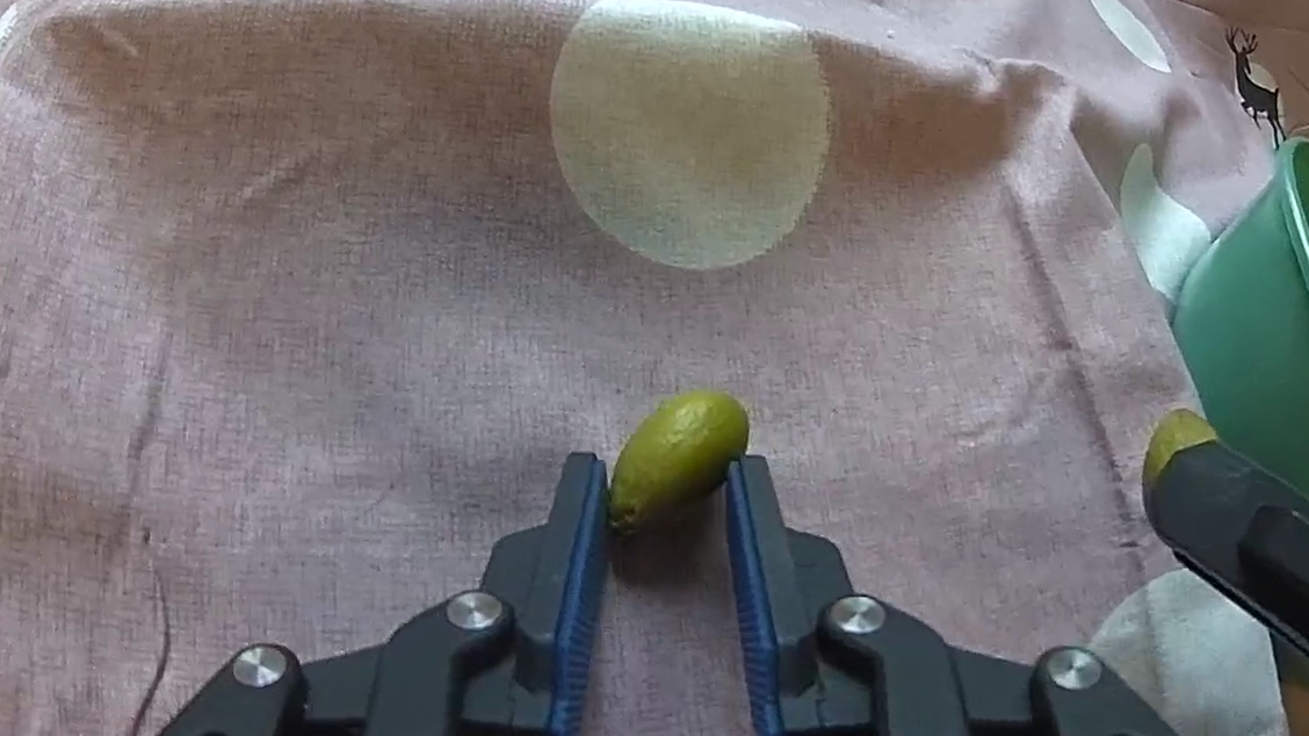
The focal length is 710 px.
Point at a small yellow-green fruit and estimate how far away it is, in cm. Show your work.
Position in the image: (679, 456)
Edge pixels: (638, 426), (707, 495)
Apparent size = sqrt((707 - 638)**2 + (495 - 426)**2) = 98 px
Physical size ~ 1.7 cm
Depth = focal length * physical size / apparent size = 710 * 1.7 / 98 = 12.3 cm
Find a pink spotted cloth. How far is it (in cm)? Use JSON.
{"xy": [267, 236], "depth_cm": 12.1}
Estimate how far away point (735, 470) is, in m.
0.119
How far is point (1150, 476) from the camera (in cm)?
10.0
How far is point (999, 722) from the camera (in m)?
0.064
